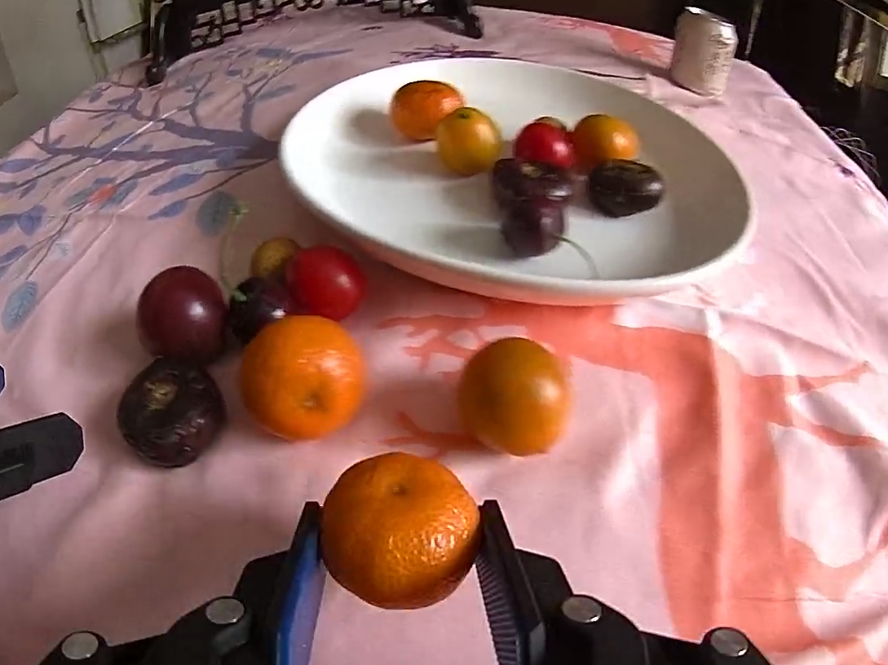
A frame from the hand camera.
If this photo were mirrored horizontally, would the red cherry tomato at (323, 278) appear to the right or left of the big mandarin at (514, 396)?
Right.

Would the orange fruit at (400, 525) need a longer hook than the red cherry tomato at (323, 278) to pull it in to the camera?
No.

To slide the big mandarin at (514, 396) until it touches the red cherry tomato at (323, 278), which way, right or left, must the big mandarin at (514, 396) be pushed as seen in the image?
Left.

